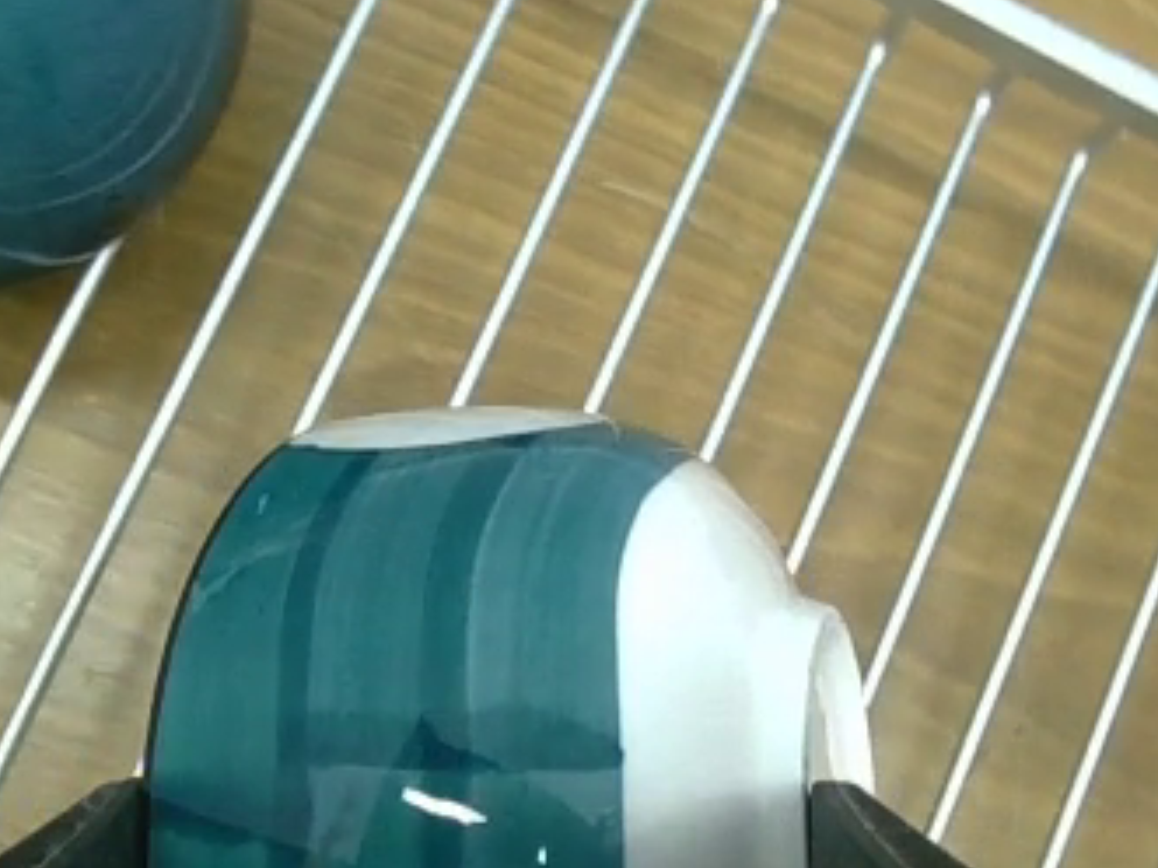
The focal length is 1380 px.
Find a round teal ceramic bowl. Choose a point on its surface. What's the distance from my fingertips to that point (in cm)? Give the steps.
Where the fingertips would meet: at (481, 819), depth ≈ 14.9 cm
Round teal ceramic bowl: at (509, 701), depth ≈ 13.2 cm
Ahead = object depth - fingertip depth = 13.2 - 14.9 = -1.7 cm
Right of the fingertips ≈ 0.3 cm
Down from the fingertips ≈ -1.4 cm
Distance = √(ahead² + right² + down²) = √((-1.7)² + 0.3² + (-1.4)²) = 2.2 cm
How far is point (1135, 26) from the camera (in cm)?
33.4
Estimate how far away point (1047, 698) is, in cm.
31.7
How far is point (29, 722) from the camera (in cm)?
28.6
